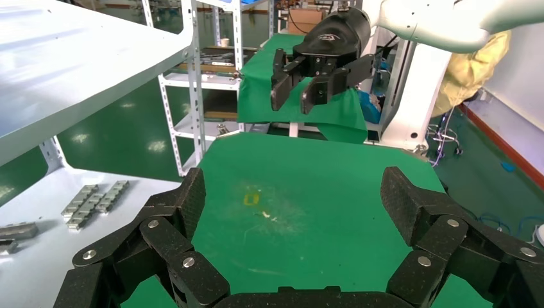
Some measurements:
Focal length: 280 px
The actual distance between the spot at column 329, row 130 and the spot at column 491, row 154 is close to 1.86 m.
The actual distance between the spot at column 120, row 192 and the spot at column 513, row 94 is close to 3.15 m.
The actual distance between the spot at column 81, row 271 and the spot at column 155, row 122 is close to 2.57 m.
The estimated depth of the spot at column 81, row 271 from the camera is 0.08 m.
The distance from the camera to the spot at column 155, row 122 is 2.44 m.
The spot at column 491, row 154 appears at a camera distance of 2.38 m.
